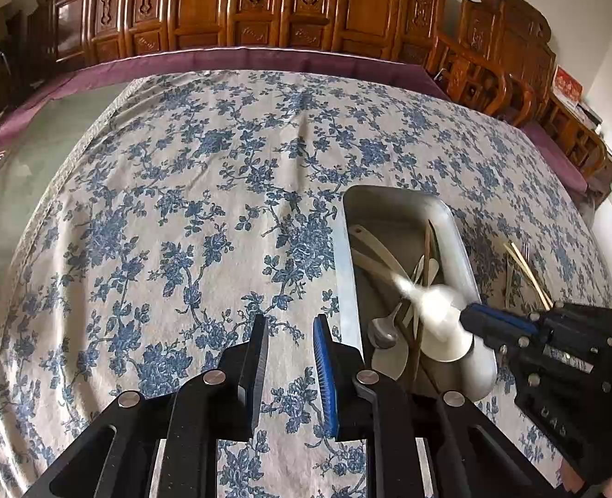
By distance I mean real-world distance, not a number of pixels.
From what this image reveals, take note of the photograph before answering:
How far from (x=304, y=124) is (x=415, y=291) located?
0.999 ft

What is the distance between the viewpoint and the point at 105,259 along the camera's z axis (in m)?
0.247

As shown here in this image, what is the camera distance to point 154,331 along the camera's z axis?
0.218 meters

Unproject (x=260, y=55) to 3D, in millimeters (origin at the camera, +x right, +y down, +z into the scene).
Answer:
(-160, -722, 868)

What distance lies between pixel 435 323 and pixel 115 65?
1.381 metres

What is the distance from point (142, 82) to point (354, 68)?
2.434 feet

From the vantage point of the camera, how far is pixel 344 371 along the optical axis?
0.089 metres

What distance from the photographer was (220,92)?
0.454m

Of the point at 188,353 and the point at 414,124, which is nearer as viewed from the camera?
the point at 188,353

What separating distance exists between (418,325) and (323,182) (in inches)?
7.97

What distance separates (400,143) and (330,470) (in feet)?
1.466

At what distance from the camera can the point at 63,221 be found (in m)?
0.259

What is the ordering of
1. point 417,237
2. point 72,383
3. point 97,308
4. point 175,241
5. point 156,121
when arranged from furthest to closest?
point 156,121
point 417,237
point 175,241
point 97,308
point 72,383

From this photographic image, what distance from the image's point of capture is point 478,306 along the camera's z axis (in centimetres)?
15.7

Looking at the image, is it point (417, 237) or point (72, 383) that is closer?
point (72, 383)

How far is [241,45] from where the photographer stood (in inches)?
37.87

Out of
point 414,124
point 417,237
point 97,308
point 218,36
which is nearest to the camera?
point 97,308

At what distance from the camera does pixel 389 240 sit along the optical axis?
0.304 meters

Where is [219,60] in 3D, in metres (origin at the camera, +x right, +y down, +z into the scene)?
(-0.297, -0.673, 0.816)

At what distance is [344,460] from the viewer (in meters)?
0.180

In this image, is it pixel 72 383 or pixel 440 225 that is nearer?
pixel 72 383

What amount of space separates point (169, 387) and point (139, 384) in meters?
0.028

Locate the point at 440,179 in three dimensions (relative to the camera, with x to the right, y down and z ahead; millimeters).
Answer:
(206, -106, 389)
